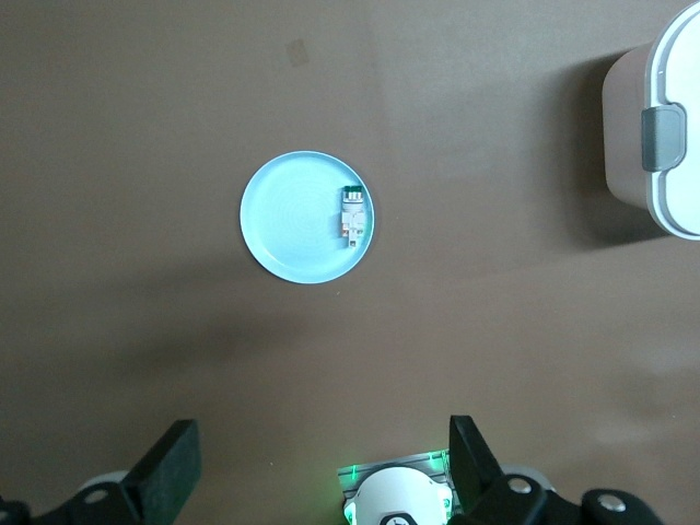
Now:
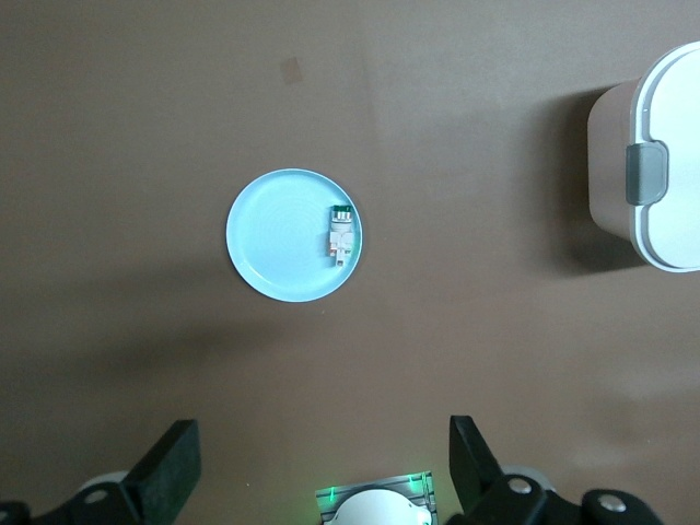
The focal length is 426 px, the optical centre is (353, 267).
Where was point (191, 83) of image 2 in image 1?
[200, 71]
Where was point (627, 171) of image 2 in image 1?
[642, 136]
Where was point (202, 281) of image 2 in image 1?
[219, 266]
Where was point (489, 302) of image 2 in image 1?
[504, 279]
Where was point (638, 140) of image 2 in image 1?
[653, 103]
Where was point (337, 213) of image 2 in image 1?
[348, 194]
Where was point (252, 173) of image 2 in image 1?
[263, 157]
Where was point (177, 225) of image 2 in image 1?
[193, 212]
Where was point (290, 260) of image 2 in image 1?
[304, 243]
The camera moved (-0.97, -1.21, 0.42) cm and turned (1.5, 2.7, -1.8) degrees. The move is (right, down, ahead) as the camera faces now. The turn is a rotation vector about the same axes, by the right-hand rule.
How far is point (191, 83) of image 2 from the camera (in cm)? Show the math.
In image 1: (200, 71)
Lens distortion: small
Corrected for the turn = (200, 71) rotated by (-1.5, -2.7, 1.8) degrees = (185, 76)
Shift in y = 76 - 83 = -7 px, too small to triangulate
Estimated depth: about 53.8 cm
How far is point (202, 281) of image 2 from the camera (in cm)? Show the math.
In image 1: (219, 266)
Lens distortion: small
Corrected for the turn = (219, 266) rotated by (-1.5, -2.7, 1.8) degrees = (196, 273)
Shift in y = 273 - 281 = -8 px, too small to triangulate
Estimated depth: about 60.4 cm
